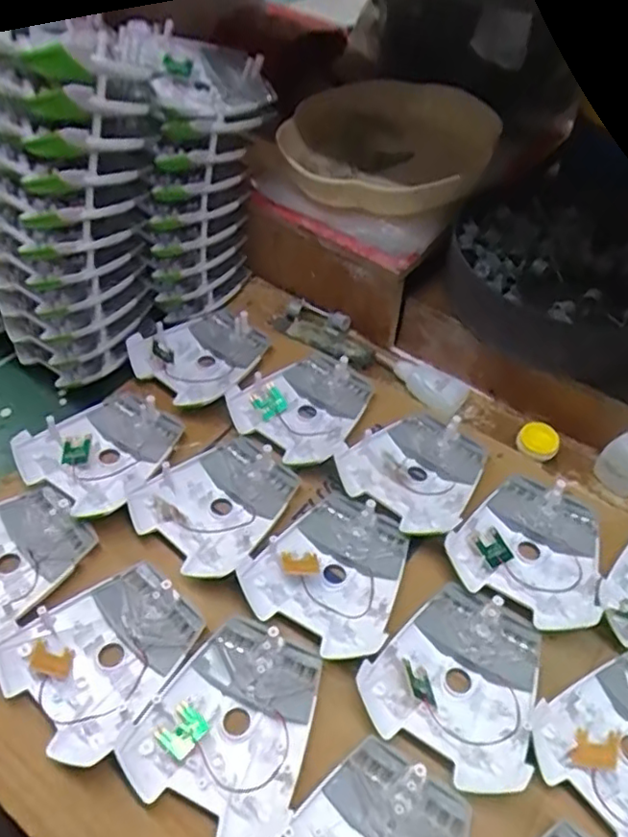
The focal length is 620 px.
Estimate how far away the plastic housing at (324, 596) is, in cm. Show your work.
Edges: (240, 564), (381, 648)
Actual span ≈ 11.0 cm
Span in the image = √((381 - 240)² + (648 - 564)²) = 164 px
Distance = focal length × actual span / span in the image = 620 × 11.0 / 164 = 41.6 cm
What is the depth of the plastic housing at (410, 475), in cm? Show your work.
Edges: (335, 451), (460, 521)
Actual span ≈ 11.0 cm
Span in the image = √((460 - 335)² + (521 - 451)²) = 143 px
Distance = focal length × actual span / span in the image = 620 × 11.0 / 143 = 47.7 cm
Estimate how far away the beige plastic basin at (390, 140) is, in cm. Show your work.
Edges: (276, 131), (494, 151)
Actual span ≈ 20.9 cm
Span in the image = √((494 - 276)² + (151 - 131)²) = 219 px
Distance = focal length × actual span / span in the image = 620 × 20.9 / 219 = 59.2 cm
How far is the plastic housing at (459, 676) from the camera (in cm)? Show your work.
Edges: (455, 582), (455, 787)
Actual span ≈ 12.4 cm
Span in the image = 787 - 582 = 205 px
Distance = focal length × actual span / span in the image = 620 × 12.4 / 205 = 37.5 cm
